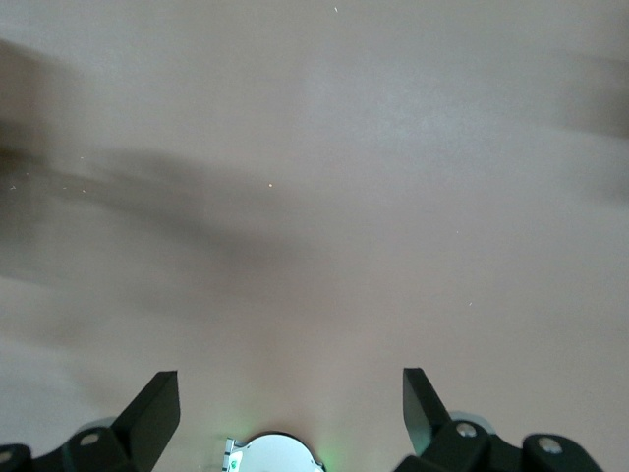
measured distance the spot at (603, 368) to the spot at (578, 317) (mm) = 112
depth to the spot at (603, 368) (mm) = 655
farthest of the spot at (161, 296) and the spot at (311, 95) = spot at (161, 296)
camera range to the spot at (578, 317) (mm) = 635
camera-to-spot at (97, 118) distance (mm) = 603
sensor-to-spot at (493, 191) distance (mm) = 593
